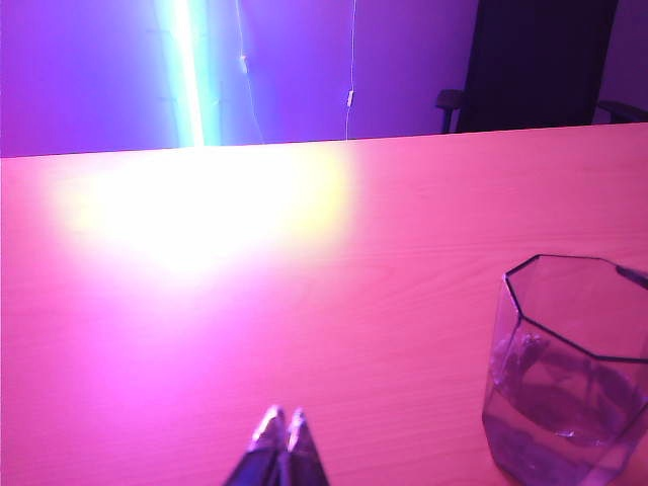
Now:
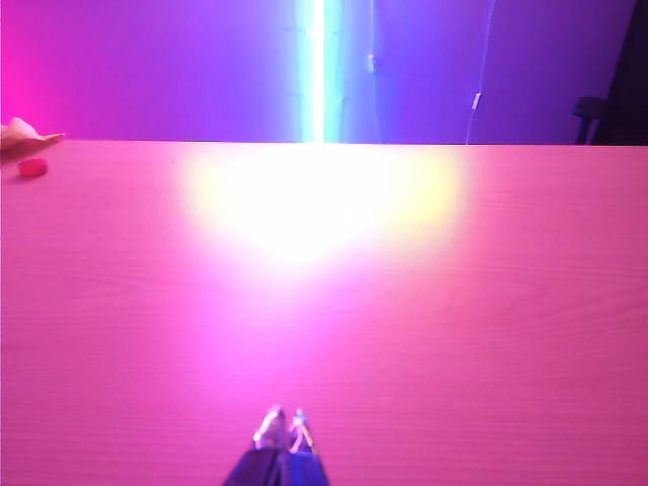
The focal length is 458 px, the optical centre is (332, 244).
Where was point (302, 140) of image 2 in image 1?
[180, 145]
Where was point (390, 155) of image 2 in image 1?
[257, 156]
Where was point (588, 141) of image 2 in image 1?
[452, 129]
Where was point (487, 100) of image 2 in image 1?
[360, 97]
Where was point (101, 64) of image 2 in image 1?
out of view
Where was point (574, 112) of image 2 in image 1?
[436, 105]
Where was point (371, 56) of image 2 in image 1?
[242, 57]
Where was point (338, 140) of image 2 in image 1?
[219, 143]
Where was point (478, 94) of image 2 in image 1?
[351, 92]
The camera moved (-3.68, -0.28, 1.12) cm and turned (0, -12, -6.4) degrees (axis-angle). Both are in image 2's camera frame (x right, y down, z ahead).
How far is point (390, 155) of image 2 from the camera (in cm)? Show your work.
Match in image 1: (257, 156)
Lens distortion: small
Corrected for the turn = (257, 156) rotated by (0, 12, 6.4) degrees = (364, 154)
Disparity in x = 364 − 390 = -26 px
Pixels from centre = 364 − 332 = 32 px
Depth = (focal length × move right − pixels from centre × move ahead) ÷ disparity = (458 × (-3.68) − 32 × 1.12) ÷ (-26) = (-1685.44 − 35.84) ÷ (-26) = -1721.28 ÷ (-26) = 66.2 cm
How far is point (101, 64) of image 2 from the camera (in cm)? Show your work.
Match in image 1: out of view, so can't triangulate
Depth by eye ≈ 176.1 cm
